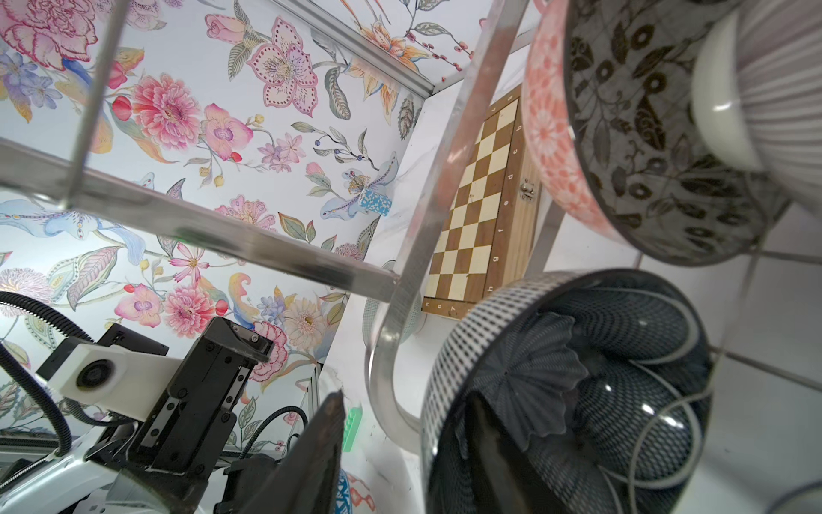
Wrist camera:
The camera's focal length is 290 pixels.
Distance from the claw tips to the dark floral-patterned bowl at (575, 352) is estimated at 92 millimeters.
